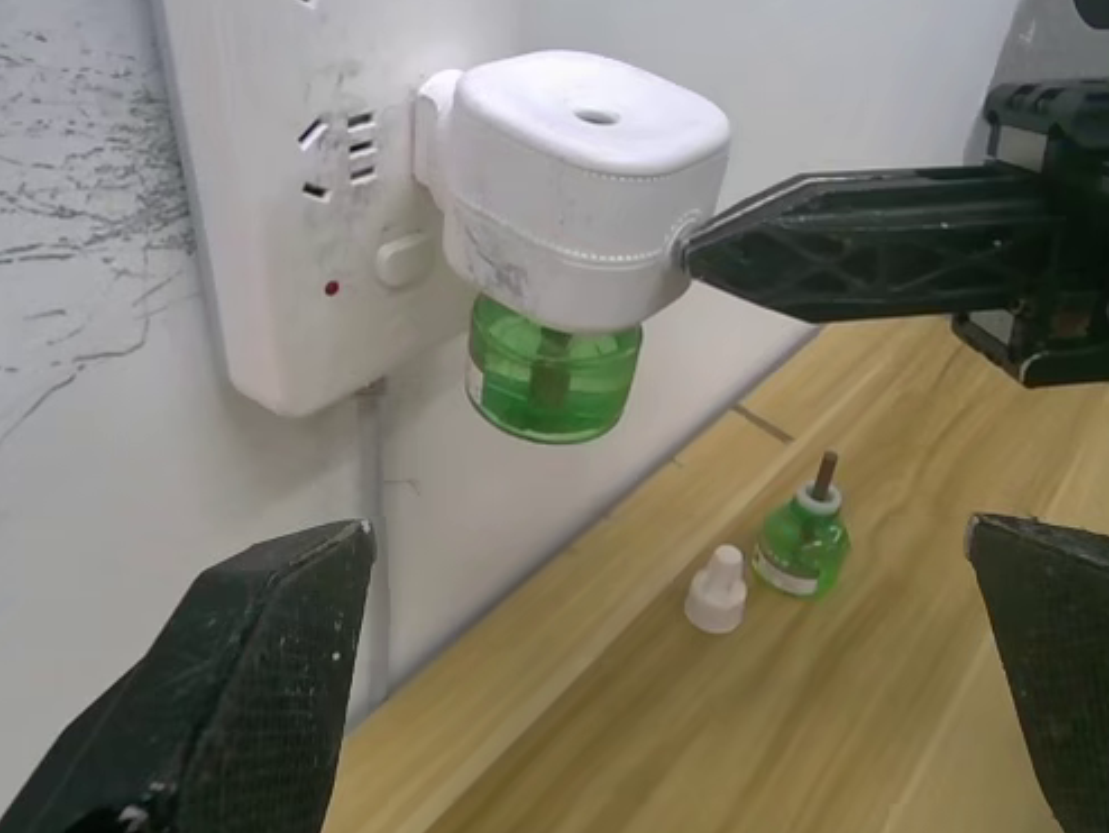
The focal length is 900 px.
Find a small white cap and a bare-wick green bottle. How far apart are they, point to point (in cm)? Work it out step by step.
Small white cap: at (717, 593), depth ≈ 41.0 cm
Bare-wick green bottle: at (800, 553), depth ≈ 43.1 cm
Gap in the image plane ≈ 4.6 cm
Depth gap = 43.1 - 41.0 = 2.1 cm
Total distance = sqrt(gap in the image plane^2 + depth gap^2) = sqrt(4.6^2 + 2.1^2) = 5.1 cm
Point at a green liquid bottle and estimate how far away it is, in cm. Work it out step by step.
Pixel: (546, 385)
Opposite edges: (469, 360), (627, 394)
Size in pixels = sqrt((627 - 469)^2 + (394 - 360)^2) = 162 px
Actual size ≈ 4.0 cm
Distance from the camera = focal length * actual size / size in pixels = 900 * 4.0 / 162 = 22.2 cm
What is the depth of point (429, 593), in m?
0.376
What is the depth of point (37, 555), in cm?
20.9
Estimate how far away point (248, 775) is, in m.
0.067
